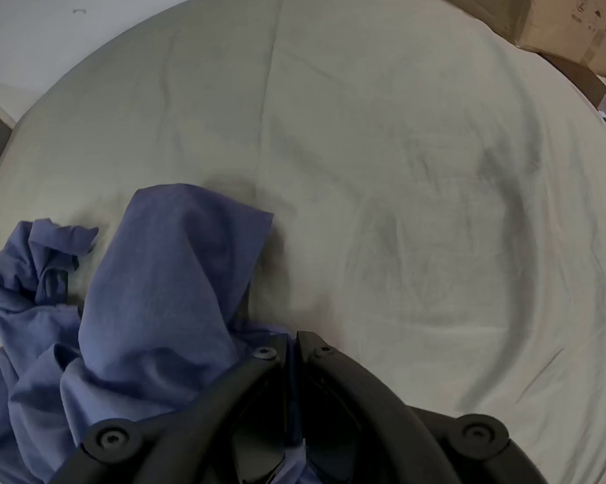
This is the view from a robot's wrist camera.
Q1. how far pixel (278,38) from pixel (380,69)
In millimeters, please.
A1. 141 millimeters

Q2. Would you say pixel (185,274) lies more than 200 millimeters from where the camera is? Return a boolean.
A2. false

Q3. How far does pixel (410,199) sit from pixel (295,127), in millimeters?
A3. 101 millimeters

